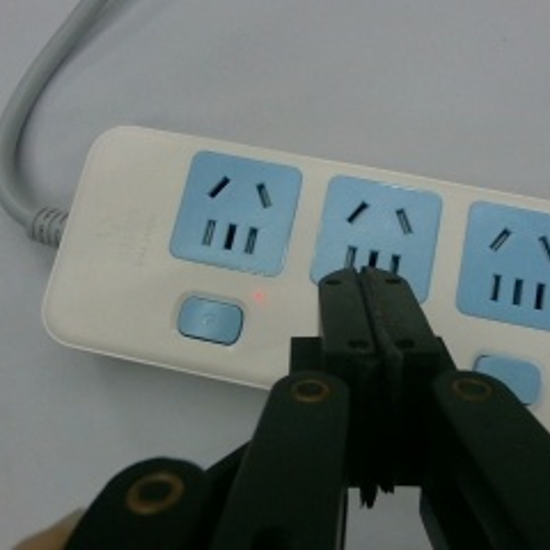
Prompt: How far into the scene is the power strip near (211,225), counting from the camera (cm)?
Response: 14.8 cm

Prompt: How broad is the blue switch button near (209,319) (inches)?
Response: 0.5 in

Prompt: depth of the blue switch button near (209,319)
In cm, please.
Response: 14.2 cm

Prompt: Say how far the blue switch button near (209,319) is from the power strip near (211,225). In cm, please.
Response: 2.8 cm

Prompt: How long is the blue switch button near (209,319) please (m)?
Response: 0.019 m

